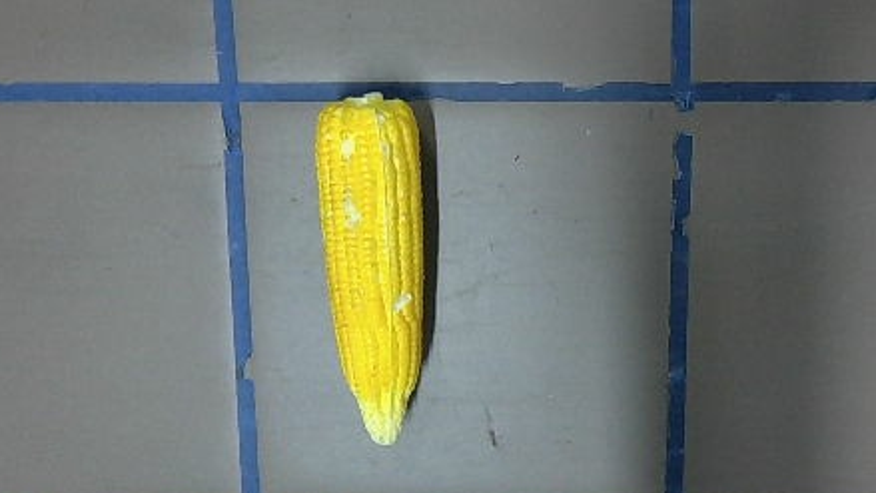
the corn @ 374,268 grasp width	0.04 metres.
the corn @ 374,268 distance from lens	0.40 metres.
